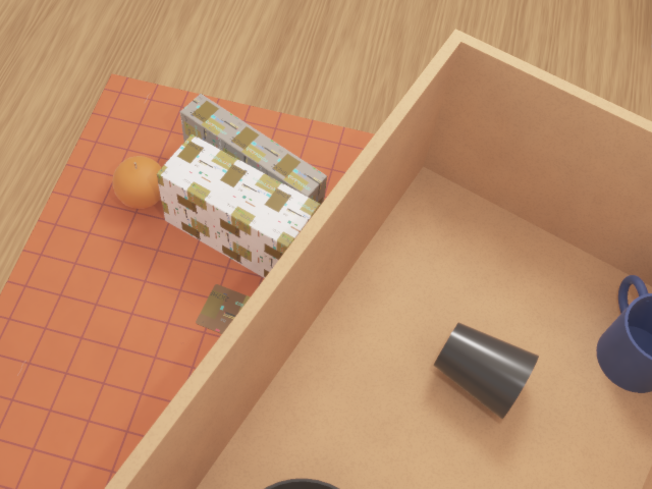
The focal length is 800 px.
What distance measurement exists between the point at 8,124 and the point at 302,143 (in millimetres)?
1063

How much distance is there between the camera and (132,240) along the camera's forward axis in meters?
0.93

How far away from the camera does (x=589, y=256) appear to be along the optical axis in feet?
3.14

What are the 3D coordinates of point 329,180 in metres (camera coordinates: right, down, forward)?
(0.004, -0.079, 0.989)

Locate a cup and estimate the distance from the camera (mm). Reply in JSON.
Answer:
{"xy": [486, 367], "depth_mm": 804}

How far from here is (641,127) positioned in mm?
779

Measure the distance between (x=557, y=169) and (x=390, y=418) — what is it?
325mm

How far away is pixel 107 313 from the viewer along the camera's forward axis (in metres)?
0.88

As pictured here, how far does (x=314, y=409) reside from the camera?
83.8 cm

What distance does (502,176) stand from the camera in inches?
37.00

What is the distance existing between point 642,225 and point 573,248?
0.10 metres

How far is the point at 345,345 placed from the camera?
0.88 meters

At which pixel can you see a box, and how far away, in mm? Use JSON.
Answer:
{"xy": [231, 205], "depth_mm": 845}

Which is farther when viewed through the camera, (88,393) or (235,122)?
(235,122)

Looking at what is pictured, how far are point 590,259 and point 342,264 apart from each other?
306mm

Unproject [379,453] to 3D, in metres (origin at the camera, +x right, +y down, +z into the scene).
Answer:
(0.055, 0.214, 0.819)

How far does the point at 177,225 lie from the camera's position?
0.93 metres

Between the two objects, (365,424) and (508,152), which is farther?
(508,152)
